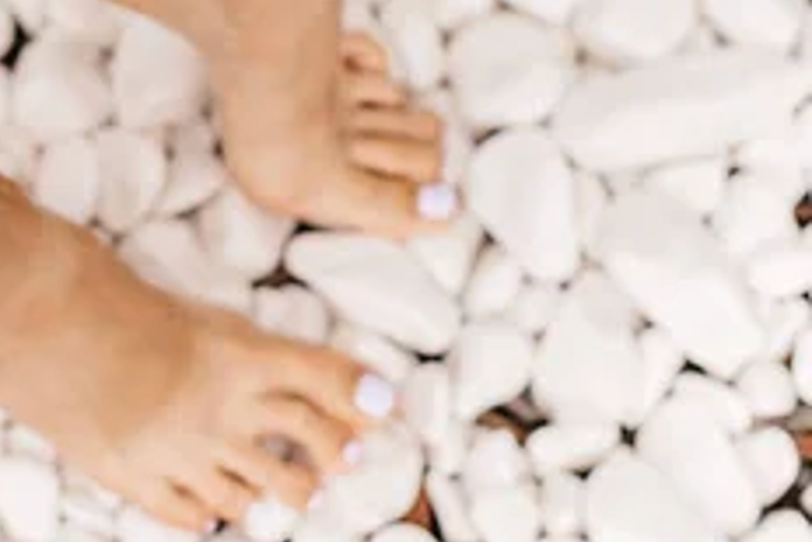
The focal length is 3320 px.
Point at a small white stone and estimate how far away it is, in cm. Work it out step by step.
Location: (677, 110)
Edges: (558, 131), (799, 85)
Size in pixels = √((799 − 558)² + (131 − 85)²) = 245 px
Real size ≈ 9.0 cm
Distance = focal length × real size ÷ size in pixels = 3320 × 9.0 ÷ 245 = 122.0 cm
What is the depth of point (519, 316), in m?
1.202
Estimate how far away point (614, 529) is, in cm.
116.0
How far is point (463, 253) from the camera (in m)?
1.212
